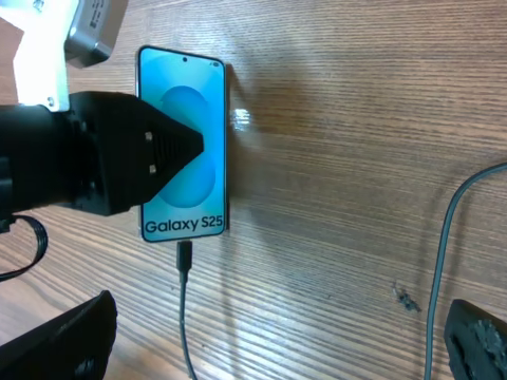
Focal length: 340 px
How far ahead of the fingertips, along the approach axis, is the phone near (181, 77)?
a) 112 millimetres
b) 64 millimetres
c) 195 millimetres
c
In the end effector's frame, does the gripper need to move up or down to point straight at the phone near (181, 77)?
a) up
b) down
a
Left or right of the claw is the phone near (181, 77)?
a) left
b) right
a
